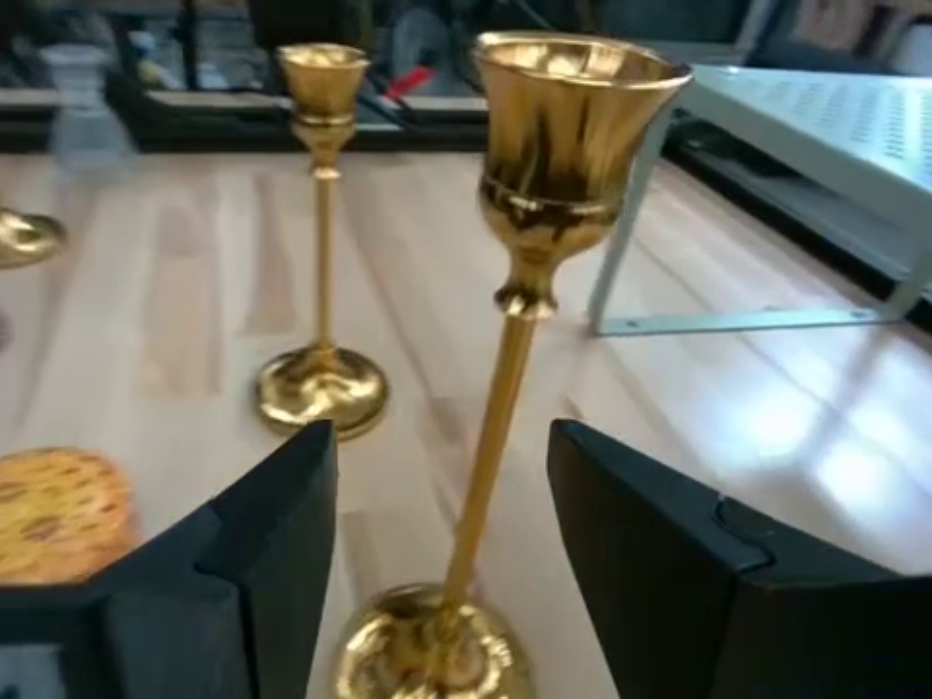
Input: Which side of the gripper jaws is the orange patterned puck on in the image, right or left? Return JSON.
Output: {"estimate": "left"}
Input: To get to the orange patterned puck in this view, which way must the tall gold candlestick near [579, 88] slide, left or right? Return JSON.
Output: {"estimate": "left"}
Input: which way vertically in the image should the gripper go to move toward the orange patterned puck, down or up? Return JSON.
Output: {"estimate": "down"}
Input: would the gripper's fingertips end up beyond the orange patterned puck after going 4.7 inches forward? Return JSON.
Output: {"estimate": true}
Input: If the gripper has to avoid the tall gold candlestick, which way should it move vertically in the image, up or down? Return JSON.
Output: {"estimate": "down"}
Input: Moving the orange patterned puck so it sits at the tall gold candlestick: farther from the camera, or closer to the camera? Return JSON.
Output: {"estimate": "closer"}
